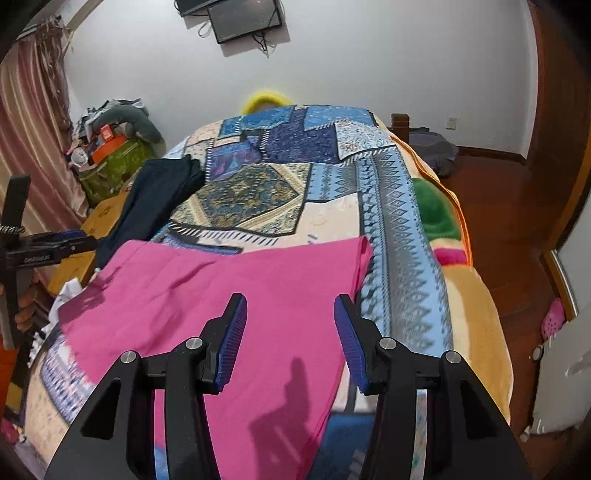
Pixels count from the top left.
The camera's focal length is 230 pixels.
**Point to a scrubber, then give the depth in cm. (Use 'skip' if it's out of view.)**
skip

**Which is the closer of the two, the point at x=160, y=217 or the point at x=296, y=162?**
Of the two, the point at x=160, y=217 and the point at x=296, y=162, the one nearest the camera is the point at x=160, y=217.

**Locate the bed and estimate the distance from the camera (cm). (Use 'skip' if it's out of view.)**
x=388, y=207, 30.5 cm

